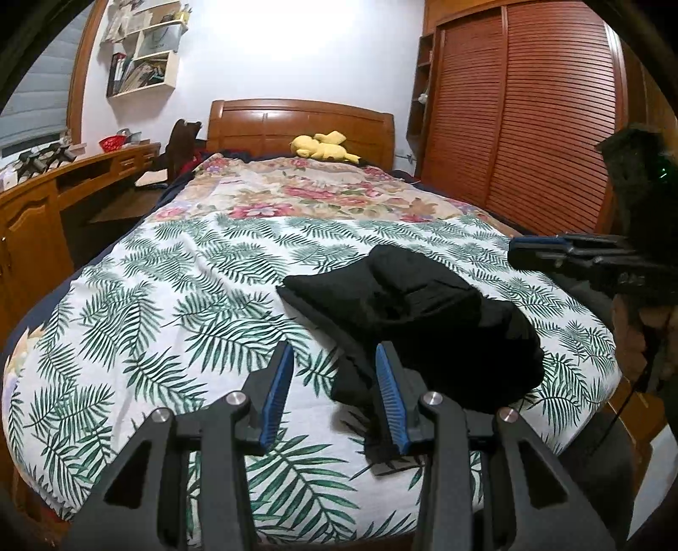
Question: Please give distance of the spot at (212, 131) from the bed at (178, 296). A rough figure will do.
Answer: Roughly 1781 mm.

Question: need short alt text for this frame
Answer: Gripper jaws in front of a bed with a crumpled black cloth on it.

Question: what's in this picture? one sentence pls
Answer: A bedroom seen from a gripper camera, with black cloth bunched up on a bed with leaf-print and floral bedding, a wooden desk on the left and a slatted wardrobe on the right.

